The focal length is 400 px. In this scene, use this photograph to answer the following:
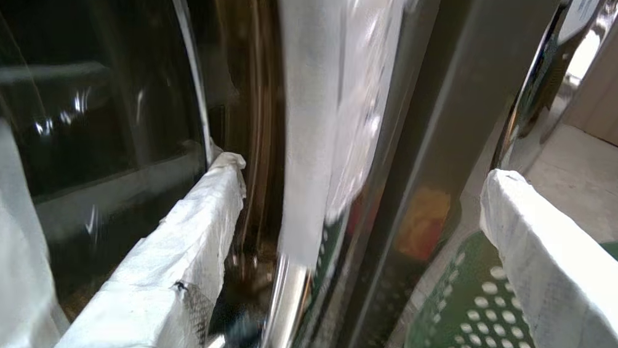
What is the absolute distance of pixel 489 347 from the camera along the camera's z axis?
1.627 feet

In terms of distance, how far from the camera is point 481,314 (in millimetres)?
480

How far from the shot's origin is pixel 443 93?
0.231m

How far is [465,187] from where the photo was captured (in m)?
0.321

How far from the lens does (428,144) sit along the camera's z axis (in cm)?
25.5

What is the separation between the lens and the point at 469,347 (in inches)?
20.10

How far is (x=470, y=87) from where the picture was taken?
241mm

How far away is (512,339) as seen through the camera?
1.557ft
